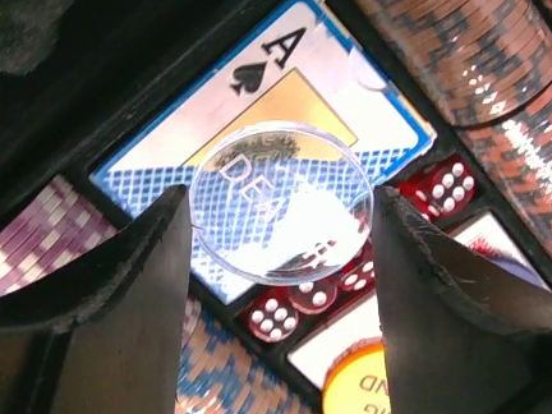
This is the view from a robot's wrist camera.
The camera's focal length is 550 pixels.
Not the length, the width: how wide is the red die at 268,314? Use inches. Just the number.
0.7
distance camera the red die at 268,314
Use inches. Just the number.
7.6
